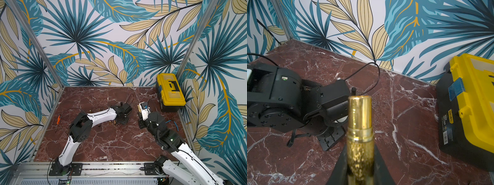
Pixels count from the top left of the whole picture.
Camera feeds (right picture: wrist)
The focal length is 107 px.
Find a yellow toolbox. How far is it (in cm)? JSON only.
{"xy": [476, 101], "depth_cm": 29.0}
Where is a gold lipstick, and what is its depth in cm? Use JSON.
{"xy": [359, 113], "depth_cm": 7.1}
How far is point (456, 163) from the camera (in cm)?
35.0
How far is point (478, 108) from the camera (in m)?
0.275
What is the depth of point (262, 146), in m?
0.341
